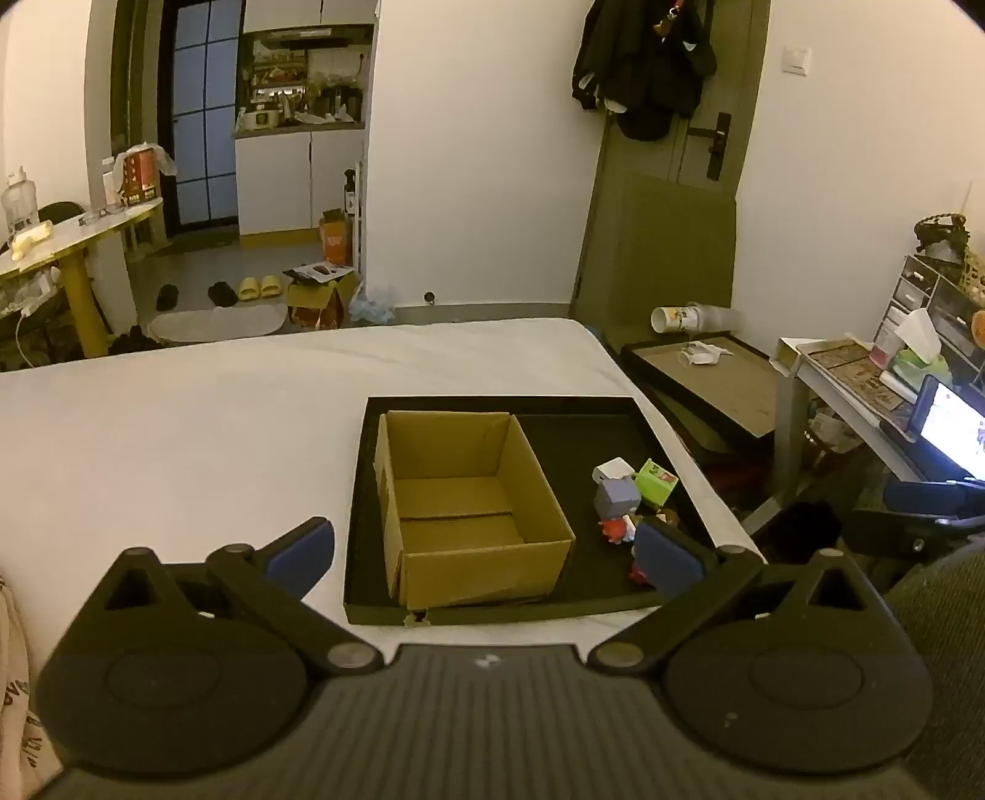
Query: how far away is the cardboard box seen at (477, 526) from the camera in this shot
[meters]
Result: It's 0.508 meters away.
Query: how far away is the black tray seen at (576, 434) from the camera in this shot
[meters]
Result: It's 0.677 meters away.
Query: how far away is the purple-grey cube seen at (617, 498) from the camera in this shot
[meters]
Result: It's 0.520 meters away.
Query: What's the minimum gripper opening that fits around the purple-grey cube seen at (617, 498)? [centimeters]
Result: Somewhere near 5.7 centimeters.
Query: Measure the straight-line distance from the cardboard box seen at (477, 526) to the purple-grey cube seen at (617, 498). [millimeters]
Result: About 167 millimeters, straight-line.
